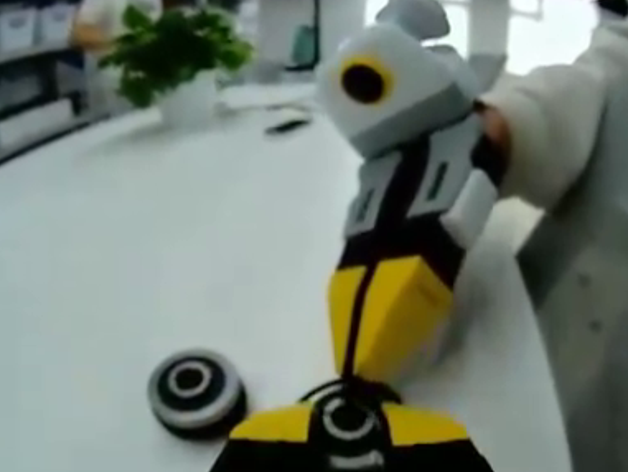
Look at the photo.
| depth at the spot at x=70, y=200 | 384mm. |
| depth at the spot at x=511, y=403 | 132mm. |
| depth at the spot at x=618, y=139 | 171mm. |
